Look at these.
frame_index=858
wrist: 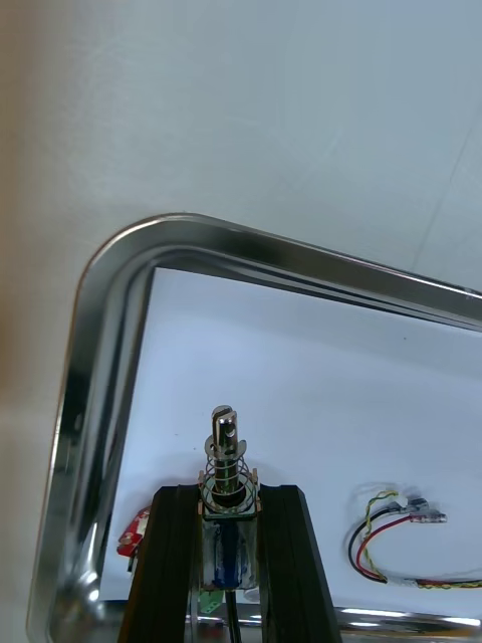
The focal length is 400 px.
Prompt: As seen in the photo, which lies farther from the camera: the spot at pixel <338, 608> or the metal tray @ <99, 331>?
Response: The spot at pixel <338, 608>.

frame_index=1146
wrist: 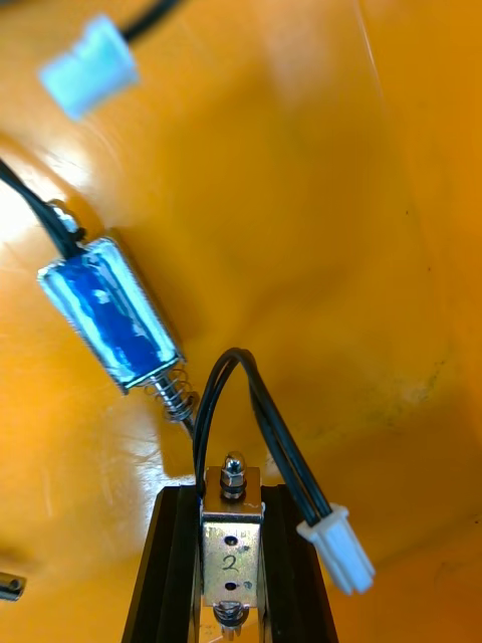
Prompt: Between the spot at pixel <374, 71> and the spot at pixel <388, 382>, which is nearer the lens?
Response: The spot at pixel <374, 71>.

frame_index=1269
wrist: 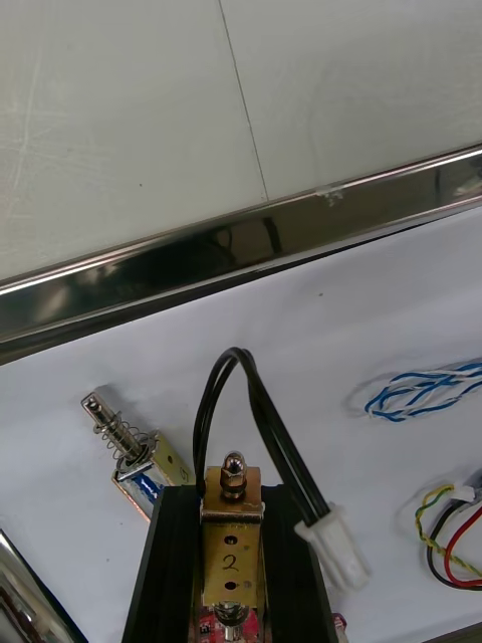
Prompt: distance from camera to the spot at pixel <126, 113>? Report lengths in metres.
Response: 0.098 m.

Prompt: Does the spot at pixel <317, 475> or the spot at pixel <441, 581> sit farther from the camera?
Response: The spot at pixel <441, 581>.

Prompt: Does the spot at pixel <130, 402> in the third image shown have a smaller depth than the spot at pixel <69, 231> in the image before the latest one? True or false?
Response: False.

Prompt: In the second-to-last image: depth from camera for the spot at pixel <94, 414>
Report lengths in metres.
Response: 0.101 m.

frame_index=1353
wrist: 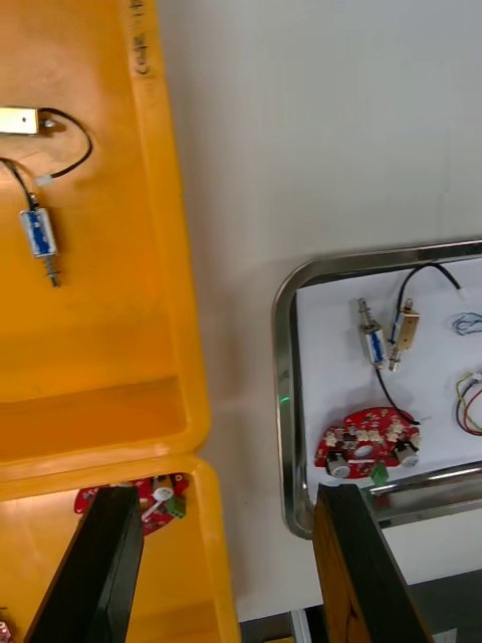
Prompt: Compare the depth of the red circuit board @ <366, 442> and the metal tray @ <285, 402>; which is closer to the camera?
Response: The metal tray.

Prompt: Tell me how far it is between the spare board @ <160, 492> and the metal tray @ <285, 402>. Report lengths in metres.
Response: 0.127 m.

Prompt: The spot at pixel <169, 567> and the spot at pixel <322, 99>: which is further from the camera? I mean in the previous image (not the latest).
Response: The spot at pixel <322, 99>.

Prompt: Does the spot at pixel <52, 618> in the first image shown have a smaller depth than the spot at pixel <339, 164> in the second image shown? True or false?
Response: False.

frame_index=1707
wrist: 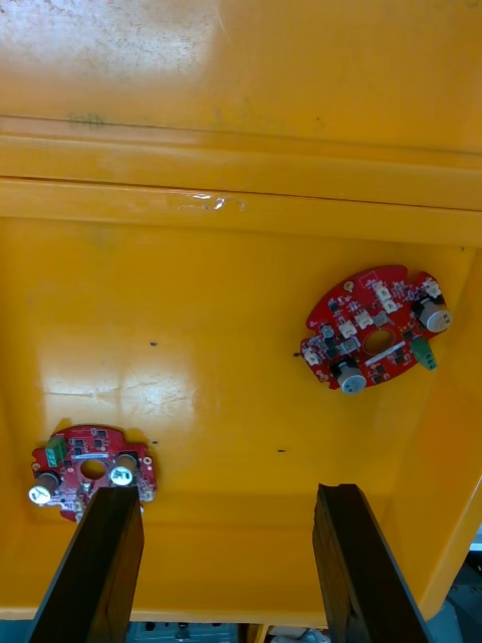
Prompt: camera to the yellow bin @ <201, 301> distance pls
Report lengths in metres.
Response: 0.244 m.

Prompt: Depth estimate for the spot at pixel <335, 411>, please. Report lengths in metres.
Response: 0.284 m.

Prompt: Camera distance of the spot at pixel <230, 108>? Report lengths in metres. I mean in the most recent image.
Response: 0.200 m.

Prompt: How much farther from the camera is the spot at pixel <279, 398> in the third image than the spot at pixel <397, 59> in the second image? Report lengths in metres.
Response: 0.050 m.

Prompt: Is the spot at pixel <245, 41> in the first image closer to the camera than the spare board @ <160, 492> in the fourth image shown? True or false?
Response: True.

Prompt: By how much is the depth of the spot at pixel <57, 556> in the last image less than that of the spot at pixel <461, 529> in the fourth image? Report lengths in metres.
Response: 0.114 m.

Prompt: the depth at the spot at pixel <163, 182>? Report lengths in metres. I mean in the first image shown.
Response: 0.162 m.

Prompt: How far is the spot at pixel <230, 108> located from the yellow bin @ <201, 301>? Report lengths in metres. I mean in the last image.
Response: 0.109 m.

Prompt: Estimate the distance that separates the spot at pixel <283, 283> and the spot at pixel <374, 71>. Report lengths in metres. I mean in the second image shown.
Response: 0.049 m.

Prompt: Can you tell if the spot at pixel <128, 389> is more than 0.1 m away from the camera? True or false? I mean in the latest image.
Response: True.

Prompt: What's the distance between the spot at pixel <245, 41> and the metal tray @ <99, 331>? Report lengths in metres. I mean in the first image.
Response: 0.122 m.

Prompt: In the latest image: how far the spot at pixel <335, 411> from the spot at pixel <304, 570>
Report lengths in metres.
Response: 0.138 m.

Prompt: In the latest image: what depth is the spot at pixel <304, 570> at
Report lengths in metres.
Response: 0.312 m.

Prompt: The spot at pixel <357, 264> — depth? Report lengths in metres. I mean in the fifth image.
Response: 0.235 m.

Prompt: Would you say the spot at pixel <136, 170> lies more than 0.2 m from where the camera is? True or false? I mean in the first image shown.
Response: False.

